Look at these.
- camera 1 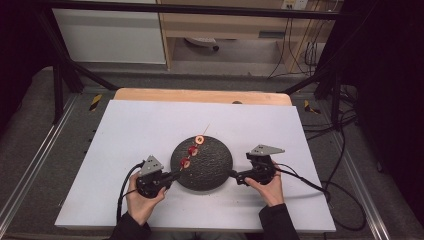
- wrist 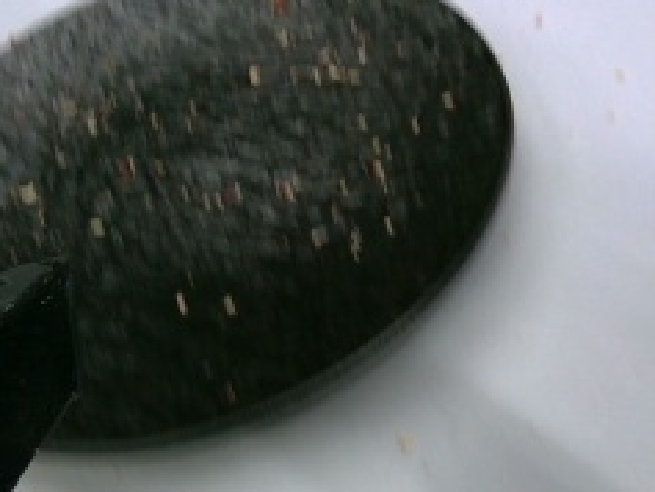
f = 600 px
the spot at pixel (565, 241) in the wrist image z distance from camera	17.4 cm.
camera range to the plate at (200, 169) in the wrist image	20.2 cm.
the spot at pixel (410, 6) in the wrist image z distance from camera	21.7 cm.
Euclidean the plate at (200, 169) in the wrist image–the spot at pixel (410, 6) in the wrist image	9.7 cm.
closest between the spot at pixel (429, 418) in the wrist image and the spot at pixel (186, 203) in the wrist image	The spot at pixel (429, 418) in the wrist image.
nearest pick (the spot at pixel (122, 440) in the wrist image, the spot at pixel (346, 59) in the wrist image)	The spot at pixel (122, 440) in the wrist image.
